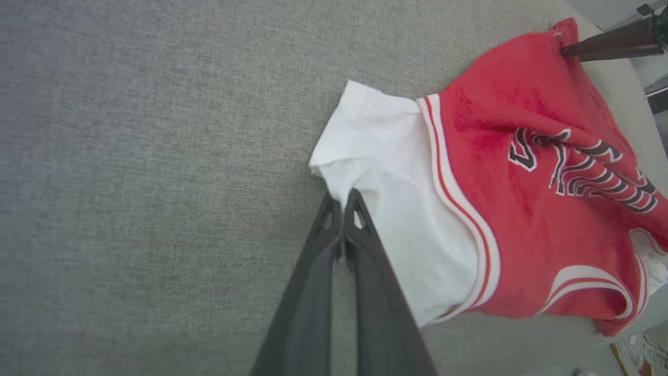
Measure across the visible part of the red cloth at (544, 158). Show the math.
Real span ≈ 24.6 cm
Edges: (521, 36), (574, 314)
Span in pixels = √((574 − 521)² + (314 − 36)²) = 283 px
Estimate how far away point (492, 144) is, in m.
0.183
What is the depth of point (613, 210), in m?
0.233
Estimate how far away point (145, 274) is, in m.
0.107
